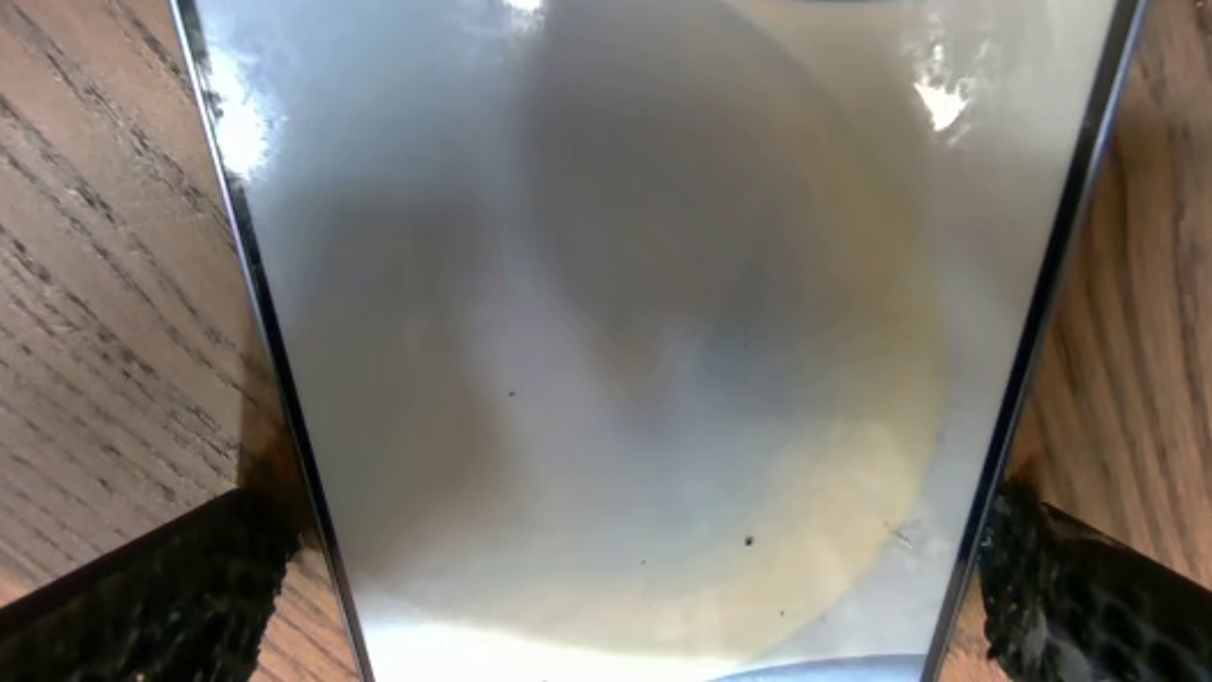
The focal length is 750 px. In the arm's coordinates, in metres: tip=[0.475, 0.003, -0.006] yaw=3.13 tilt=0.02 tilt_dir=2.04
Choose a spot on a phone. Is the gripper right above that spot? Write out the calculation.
Phone: at (657, 107)
Spot straight below the gripper: (635, 534)
Error right in the picture ≈ 0.002 m
Error up in the picture ≈ 0.054 m
Picture right, in the arm's axes = (cos(yaw), sin(yaw)) = (cos(3.13), sin(3.13)) = (-1.000, 0.012)
Picture up, in the arm's axes = (-sin(yaw), cos(yaw)) = (-0.012, -1.000)
Move = error right × picture right + error up × picture up = 0.002 × (-1.000, 0.012) + 0.054 × (-0.012, -1.000) = (-0.003, -0.054) m
Goal = tip + move = (0.475, 0.003) + (-0.003, -0.054) = (0.472, -0.051) m
Length of the move = √((-0.003)² + (-0.054)²) = 0.054 m
Lined up (within 0.02 m)? 0.054 ≥ 0.02, so no
